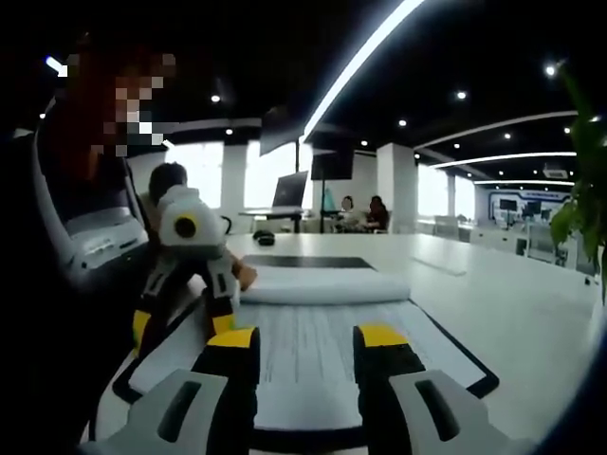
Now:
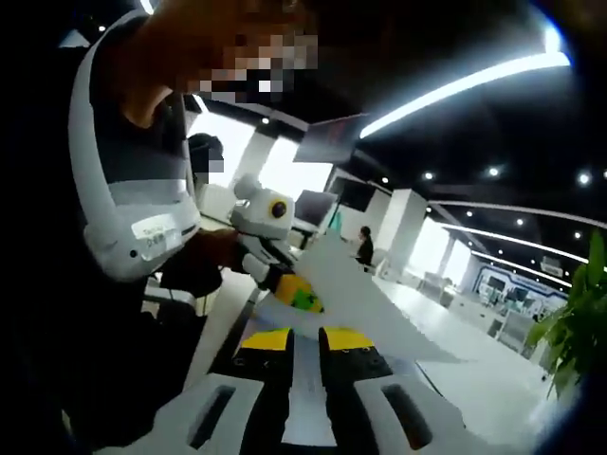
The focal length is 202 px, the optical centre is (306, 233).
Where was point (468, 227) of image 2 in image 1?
[461, 160]
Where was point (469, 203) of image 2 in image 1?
[451, 136]
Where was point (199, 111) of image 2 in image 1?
[166, 148]
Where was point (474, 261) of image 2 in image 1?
[480, 190]
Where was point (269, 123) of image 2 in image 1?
[234, 132]
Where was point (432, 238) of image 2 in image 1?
[430, 182]
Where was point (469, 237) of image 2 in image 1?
[466, 169]
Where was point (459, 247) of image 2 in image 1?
[460, 182]
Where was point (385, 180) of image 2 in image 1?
[364, 143]
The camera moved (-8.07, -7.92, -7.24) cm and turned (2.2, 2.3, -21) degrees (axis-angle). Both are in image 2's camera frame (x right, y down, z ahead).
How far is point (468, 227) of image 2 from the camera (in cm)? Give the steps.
Same point in image 1: (461, 160)
Lens distortion: too large to triangulate
Depth by eye: about 457.8 cm
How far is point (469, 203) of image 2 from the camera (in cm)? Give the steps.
Same point in image 1: (451, 136)
Lens distortion: too large to triangulate
Depth by eye: about 343.1 cm
